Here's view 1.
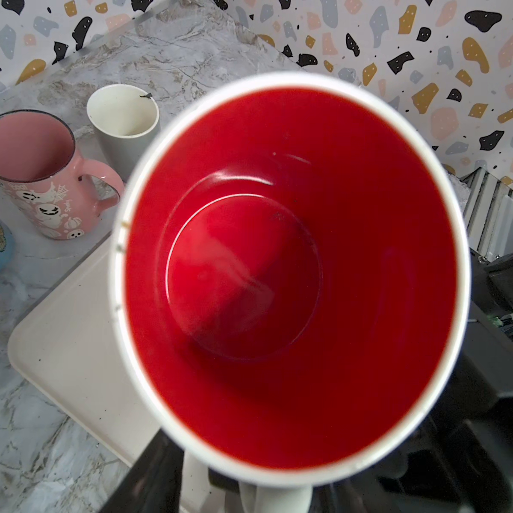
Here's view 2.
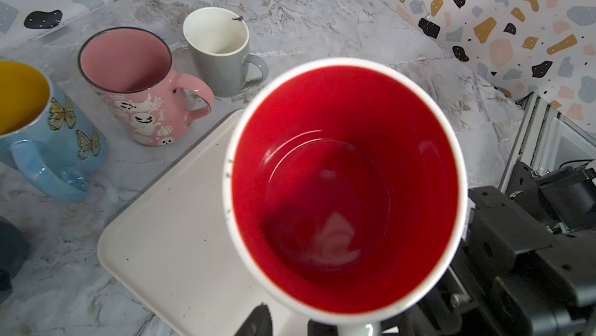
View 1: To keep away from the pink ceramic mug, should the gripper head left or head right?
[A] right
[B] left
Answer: [A] right
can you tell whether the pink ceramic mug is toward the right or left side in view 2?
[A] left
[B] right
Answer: [A] left
